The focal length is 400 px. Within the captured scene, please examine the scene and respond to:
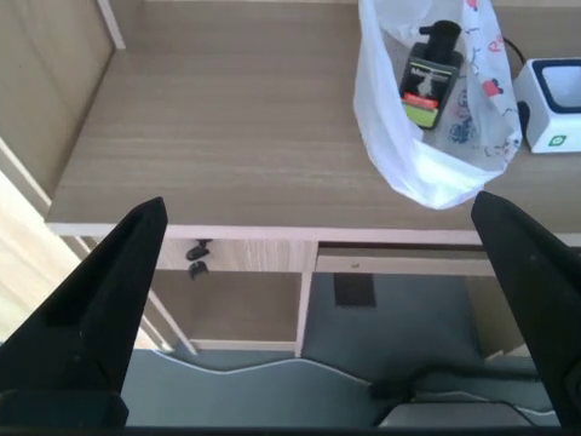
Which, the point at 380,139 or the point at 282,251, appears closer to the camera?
the point at 380,139

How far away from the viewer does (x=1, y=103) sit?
398 mm

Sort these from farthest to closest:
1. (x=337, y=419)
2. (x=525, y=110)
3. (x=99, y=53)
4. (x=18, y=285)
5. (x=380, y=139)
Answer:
(x=337, y=419)
(x=18, y=285)
(x=99, y=53)
(x=525, y=110)
(x=380, y=139)

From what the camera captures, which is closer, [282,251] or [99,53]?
[282,251]

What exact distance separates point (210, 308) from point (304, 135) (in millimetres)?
627

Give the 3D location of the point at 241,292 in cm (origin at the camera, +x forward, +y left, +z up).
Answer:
(103.7, 12.8, -19.6)

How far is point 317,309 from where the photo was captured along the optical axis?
1.14m

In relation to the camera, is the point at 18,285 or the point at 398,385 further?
the point at 398,385

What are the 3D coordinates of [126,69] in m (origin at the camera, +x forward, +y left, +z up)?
(0.594, 0.246, 0.222)

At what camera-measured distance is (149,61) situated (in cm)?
60.7

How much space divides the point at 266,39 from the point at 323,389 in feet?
2.71

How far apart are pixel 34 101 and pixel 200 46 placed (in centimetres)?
27.3

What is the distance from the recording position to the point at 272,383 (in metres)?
1.02

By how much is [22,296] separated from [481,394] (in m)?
1.08

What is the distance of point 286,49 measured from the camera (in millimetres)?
634

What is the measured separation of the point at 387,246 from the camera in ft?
1.79

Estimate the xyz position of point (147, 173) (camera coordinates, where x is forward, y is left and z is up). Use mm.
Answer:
(485, 176, 54)

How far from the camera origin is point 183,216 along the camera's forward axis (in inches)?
17.78

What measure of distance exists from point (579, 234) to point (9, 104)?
0.64m

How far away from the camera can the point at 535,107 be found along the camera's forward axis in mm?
507

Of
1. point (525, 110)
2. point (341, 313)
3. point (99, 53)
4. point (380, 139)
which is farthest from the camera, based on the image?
point (341, 313)

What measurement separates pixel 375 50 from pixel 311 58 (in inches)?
7.47

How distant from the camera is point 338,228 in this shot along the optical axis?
0.45 m
